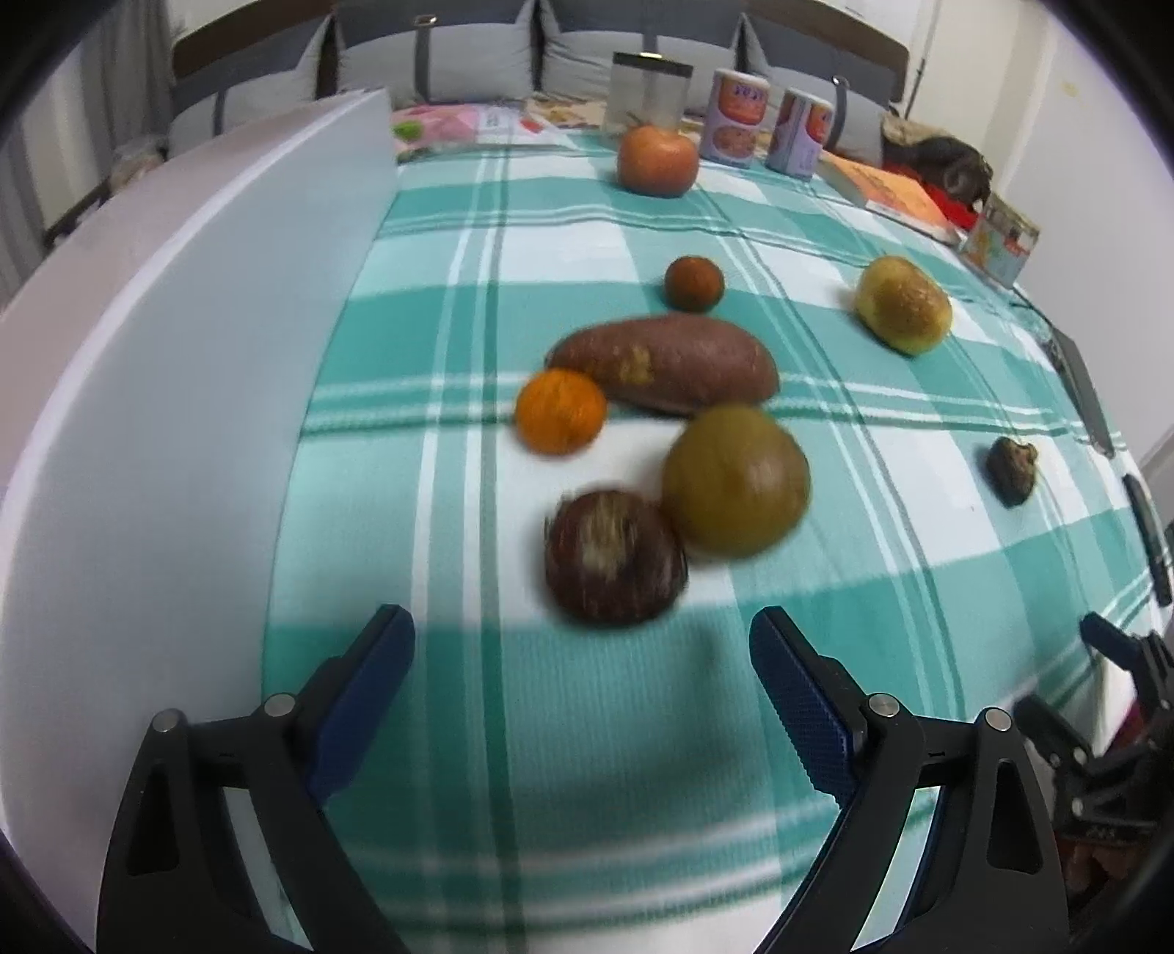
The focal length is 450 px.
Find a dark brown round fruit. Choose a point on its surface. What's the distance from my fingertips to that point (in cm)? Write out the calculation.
Where the fingertips would meet: pixel (580, 603), depth ≈ 13.1 cm
Dark brown round fruit: pixel (615, 558), depth ≈ 12.1 cm
Ahead = object depth − fingertip depth = 12.1 − 13.1 = -1.0 cm
Right of the fingertips ≈ 0.9 cm
Down from the fingertips ≈ -1.5 cm
Total distance = √(ahead² + right² + down²) = √((-1.0)² + 0.9² + (-1.5)²) = 2.0 cm
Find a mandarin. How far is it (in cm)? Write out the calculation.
Pixel: (562, 420)
Edges: (513, 412), (607, 412)
Apparent size = 607 − 513 = 94 px
Physical size ≈ 3.3 cm
Distance = focal length × physical size / apparent size = 450 × 3.3 / 94 = 15.8 cm
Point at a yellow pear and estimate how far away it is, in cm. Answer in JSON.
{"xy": [903, 305], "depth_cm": 20.4}
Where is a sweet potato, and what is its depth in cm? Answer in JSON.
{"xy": [665, 364], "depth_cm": 15.6}
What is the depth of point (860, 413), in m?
0.19
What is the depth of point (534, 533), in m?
0.15
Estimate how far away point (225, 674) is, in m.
0.09
